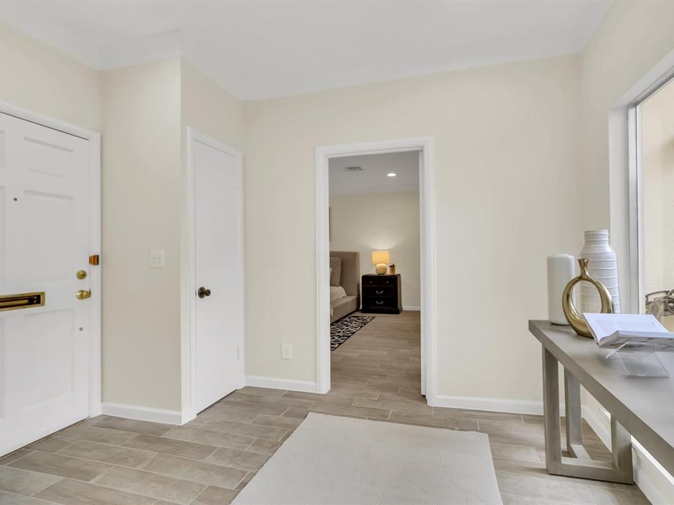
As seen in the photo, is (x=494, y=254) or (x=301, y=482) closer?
(x=301, y=482)

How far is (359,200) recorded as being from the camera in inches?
301

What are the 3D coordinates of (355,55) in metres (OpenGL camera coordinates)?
(0.14, 1.42, -2.63)

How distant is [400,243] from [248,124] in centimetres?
473

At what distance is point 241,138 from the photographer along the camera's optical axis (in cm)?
322

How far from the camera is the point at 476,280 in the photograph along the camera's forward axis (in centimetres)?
263

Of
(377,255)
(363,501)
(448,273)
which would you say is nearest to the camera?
(363,501)

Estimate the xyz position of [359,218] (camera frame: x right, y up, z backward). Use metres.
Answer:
(0.49, 0.72, -7.66)

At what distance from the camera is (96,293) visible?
269 cm

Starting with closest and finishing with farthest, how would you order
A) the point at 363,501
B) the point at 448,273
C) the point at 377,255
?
the point at 363,501 → the point at 448,273 → the point at 377,255

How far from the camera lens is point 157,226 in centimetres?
260

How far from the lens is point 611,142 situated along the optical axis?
204 centimetres

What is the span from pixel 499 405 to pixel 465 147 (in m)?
1.88

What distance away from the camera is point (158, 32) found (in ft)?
7.87

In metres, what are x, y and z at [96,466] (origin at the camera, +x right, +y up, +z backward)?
(-1.30, -1.16, -2.05)

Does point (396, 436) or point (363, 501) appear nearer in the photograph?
point (363, 501)

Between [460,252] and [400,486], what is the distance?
1.56 m

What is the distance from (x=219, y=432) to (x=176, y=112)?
7.03ft

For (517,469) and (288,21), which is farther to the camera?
(288,21)

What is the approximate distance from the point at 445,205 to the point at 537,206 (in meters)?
0.63

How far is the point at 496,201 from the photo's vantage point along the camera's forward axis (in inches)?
102

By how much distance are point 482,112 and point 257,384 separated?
282 cm

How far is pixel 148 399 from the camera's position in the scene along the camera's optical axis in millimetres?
2608
